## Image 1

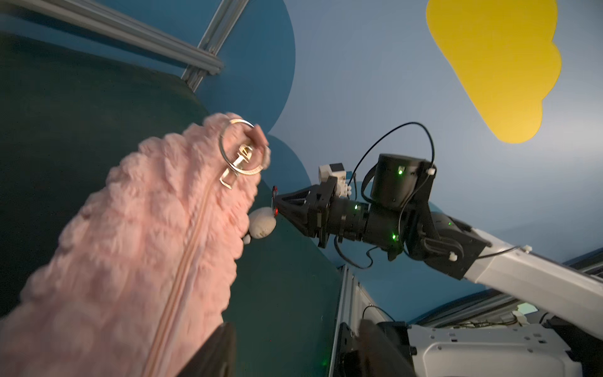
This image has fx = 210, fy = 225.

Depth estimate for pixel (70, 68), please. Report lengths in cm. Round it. 33
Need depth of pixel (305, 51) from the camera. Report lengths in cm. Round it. 52
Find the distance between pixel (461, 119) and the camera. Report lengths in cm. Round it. 47
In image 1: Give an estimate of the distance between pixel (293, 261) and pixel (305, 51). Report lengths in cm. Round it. 48
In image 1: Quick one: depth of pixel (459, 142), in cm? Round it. 49
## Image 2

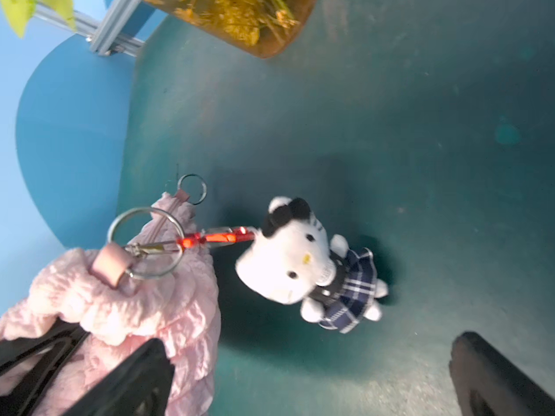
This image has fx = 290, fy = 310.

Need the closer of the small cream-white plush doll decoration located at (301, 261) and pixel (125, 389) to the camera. pixel (125, 389)
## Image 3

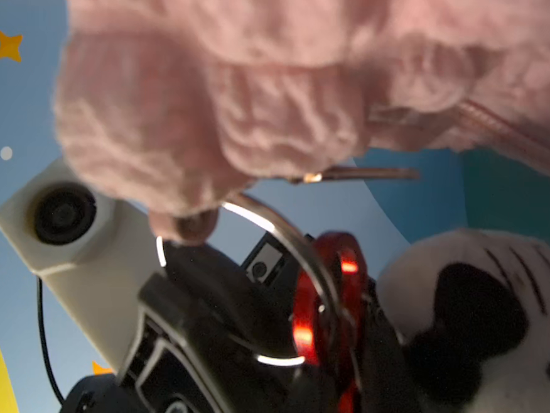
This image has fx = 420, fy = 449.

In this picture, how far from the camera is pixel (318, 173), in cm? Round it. 8
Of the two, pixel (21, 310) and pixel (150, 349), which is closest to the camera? pixel (150, 349)
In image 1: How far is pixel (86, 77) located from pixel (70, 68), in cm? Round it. 2
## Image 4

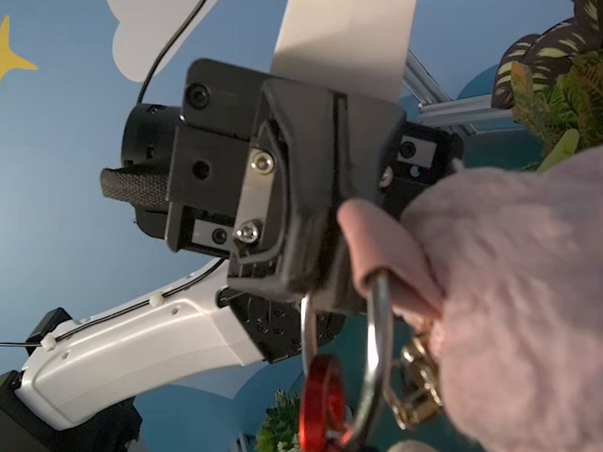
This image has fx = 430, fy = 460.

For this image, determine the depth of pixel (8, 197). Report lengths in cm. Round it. 71
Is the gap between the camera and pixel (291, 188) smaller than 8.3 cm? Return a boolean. false
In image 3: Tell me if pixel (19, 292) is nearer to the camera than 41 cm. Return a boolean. false
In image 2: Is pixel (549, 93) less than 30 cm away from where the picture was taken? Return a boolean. true
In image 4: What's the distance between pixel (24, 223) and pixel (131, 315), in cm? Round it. 55
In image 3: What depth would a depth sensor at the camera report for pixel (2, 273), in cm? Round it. 83
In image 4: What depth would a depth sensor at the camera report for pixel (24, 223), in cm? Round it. 72
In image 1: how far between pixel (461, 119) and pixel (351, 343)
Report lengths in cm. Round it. 53
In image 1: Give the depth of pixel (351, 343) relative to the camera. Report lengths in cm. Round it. 47
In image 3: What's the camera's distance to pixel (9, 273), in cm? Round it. 83
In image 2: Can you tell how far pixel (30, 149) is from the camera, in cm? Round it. 70
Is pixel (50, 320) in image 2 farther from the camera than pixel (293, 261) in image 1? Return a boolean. false
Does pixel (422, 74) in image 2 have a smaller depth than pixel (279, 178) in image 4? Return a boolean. false
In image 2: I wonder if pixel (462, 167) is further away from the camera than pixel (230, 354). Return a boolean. false
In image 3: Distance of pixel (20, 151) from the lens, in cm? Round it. 82
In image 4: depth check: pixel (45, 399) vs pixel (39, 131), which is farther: pixel (39, 131)
